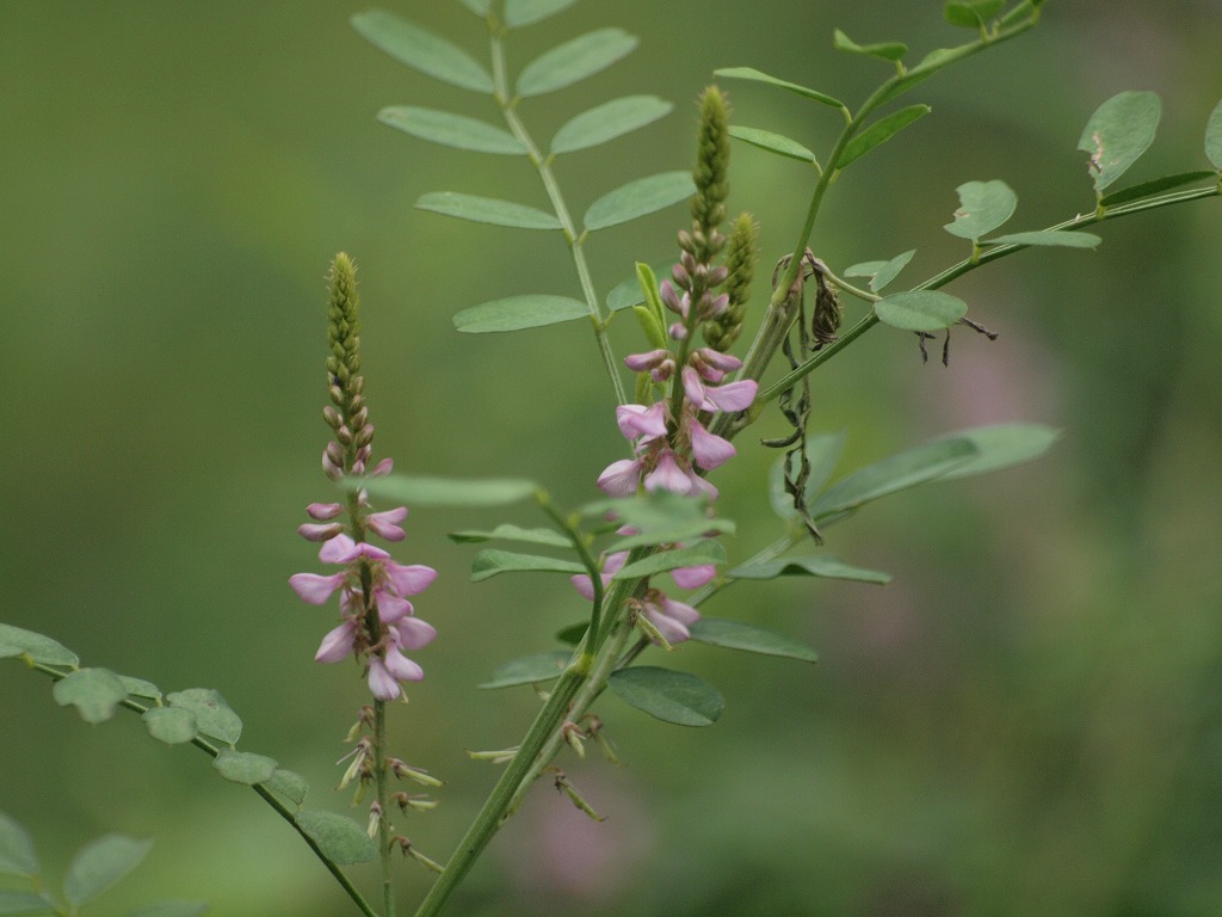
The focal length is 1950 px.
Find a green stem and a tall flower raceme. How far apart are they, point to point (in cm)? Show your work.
Green stem: at (561, 214), depth: about 28.1 cm
Tall flower raceme: at (685, 365), depth: about 23.6 cm
Gap in the image plane: about 2.9 cm
Depth gap = 28.1 - 23.6 = 4.5 cm
Distance = sqrt(gap in the image plane^2 + depth gap^2) = sqrt(2.9^2 + 4.5^2) = 5.4 cm
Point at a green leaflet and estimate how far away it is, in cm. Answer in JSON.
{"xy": [451, 130], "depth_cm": 29.0}
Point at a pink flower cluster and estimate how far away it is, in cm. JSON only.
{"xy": [366, 597], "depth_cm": 24.5}
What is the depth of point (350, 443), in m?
0.240
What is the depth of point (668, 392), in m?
0.244
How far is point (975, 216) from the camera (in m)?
0.261
